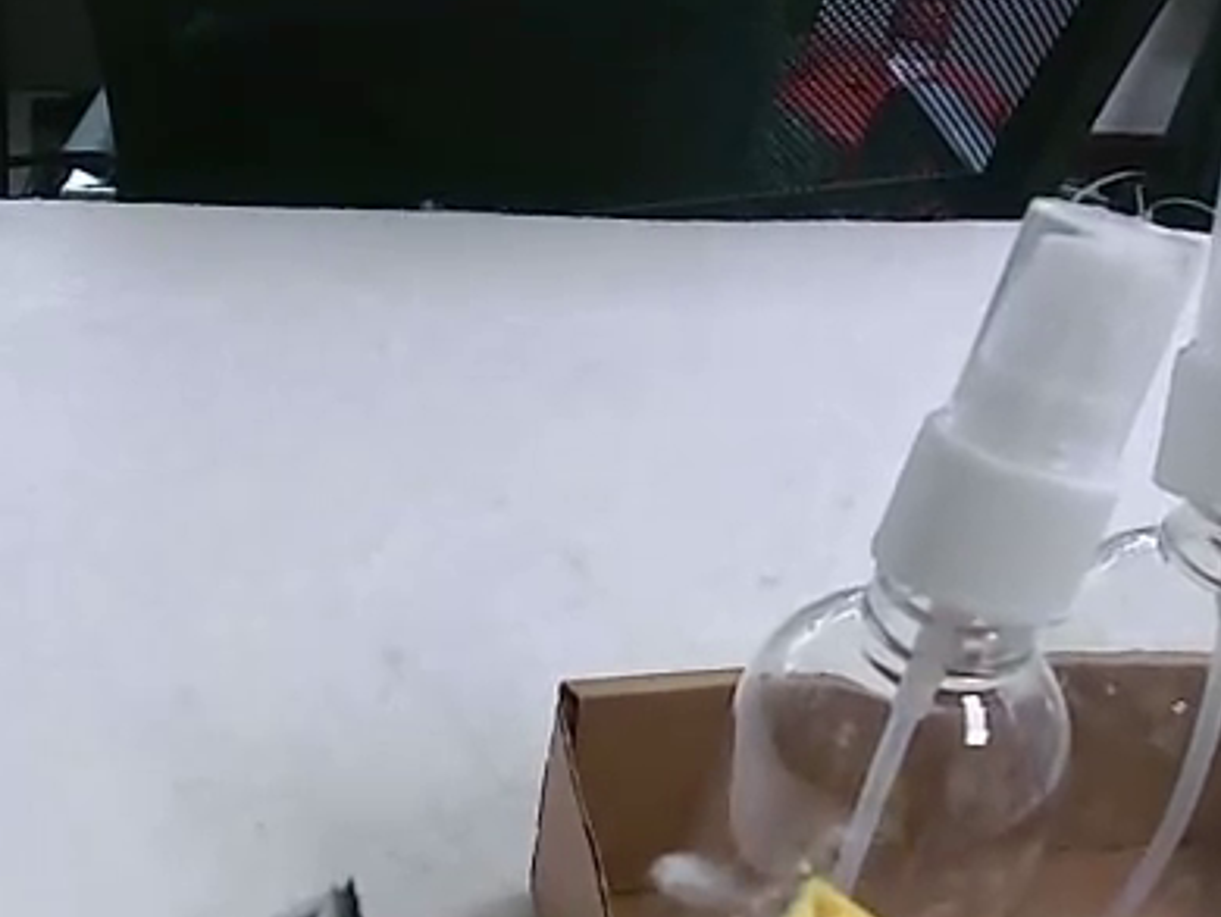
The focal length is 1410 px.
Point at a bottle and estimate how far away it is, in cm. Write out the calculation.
Pixel: (896, 758)
Edges: (780, 626), (1065, 748)
Span in pixels = √((1065 - 780)² + (748 - 626)²) = 310 px
Physical span ≈ 3.7 cm
Distance = focal length × physical span / span in pixels = 1410 × 3.7 / 310 = 16.8 cm
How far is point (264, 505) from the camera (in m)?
0.346
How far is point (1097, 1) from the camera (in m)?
0.580
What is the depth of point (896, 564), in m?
0.158
